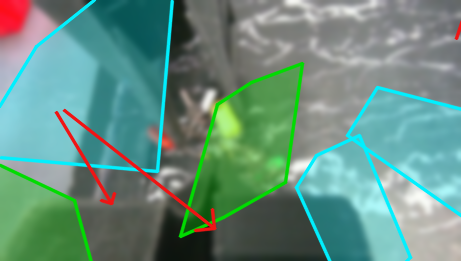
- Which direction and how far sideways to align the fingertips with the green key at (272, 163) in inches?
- 2 inches right
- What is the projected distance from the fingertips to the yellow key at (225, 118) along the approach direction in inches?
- about 4 inches
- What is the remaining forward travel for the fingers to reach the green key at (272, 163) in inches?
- about 2 inches
